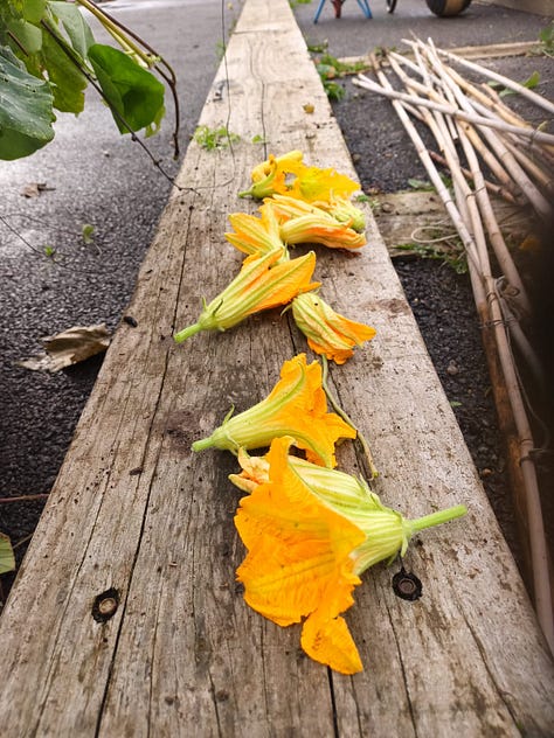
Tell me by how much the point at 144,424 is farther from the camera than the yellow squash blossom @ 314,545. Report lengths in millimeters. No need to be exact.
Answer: 89
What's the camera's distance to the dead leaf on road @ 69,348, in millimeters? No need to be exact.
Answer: 713
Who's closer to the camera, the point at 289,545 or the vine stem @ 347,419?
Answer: point at 289,545
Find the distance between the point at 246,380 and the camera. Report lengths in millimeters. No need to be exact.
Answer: 501
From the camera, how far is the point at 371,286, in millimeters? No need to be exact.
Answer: 571
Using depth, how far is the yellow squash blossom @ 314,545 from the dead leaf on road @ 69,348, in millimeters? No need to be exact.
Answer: 387
